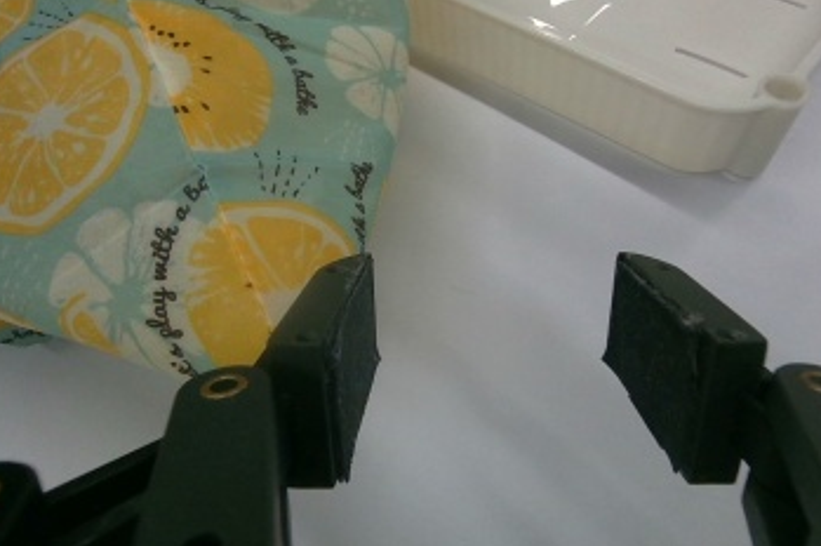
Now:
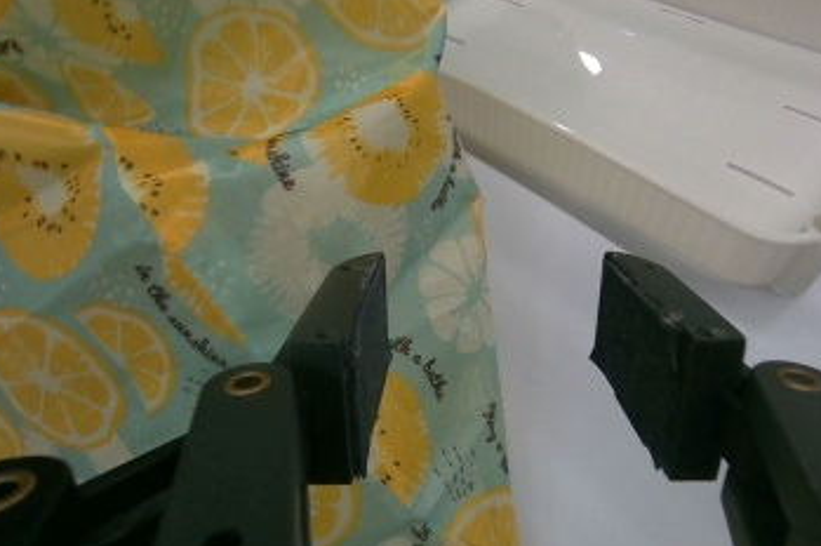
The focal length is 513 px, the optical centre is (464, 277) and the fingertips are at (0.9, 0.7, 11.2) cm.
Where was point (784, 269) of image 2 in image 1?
[736, 148]
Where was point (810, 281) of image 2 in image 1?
[766, 160]
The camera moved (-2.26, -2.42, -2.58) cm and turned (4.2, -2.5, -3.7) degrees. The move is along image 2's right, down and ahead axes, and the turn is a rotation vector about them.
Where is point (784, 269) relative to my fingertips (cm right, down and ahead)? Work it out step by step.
In image 1: (736, 148)
Lens distortion: small
Without the rotation = (736, 148) rotated by (-4.2, 2.5, 3.7) degrees = (768, 203)
Shift in y = 203 - 269 = -66 px
Pixels from centre = 203 - 277 = -74 px
Depth = (focal length * move down - pixels from centre * move ahead) / shift = (513 * (-2.42) - (-74) * (-2.58)) / (-66) = (-1241.46 - 190.92) / (-66) = -1432.38 / (-66) = 21.7 cm
Right of the camera = (x - centre x) * depth / focal length = (784 - 464) * 21.7 / 513 = 13.5 cm
Down from the camera = (y - centre y) * depth / focal length = (269 - 277) * 21.7 / 513 = -0.3 cm
From the fingertips = (right, down, depth) - fingertips = (13.5, -0.3, 21.7) - (0.9, 0.7, 11.2) = (12.6, -1.0, 10.5) cm
Would closing now pinch that exact spot? no
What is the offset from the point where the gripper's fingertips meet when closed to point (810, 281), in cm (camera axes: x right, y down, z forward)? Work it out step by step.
In image 1: (766, 160)
Lens distortion: small
Without the rotation = (766, 160) rotated by (-4.2, 2.5, 3.7) degrees = (799, 217)
Shift in y = 217 - 281 = -64 px
Pixels from centre = 217 - 277 = -60 px
Depth = (focal length * move down - pixels from centre * move ahead) / shift = (513 * (-2.42) - (-60) * (-2.58)) / (-64) = (-1241.46 - 154.8) / (-64) = -1396.26 / (-64) = 21.8 cm
Right of the camera = (x - centre x) * depth / focal length = (810 - 464) * 21.8 / 513 = 14.7 cm
Down from the camera = (y - centre y) * depth / focal length = (281 - 277) * 21.8 / 513 = 0.2 cm
From the fingertips = (right, down, depth) - fingertips = (14.7, 0.2, 21.8) - (0.9, 0.7, 11.2) = (13.8, -0.5, 10.6) cm
Would closing now pinch that exact spot? no
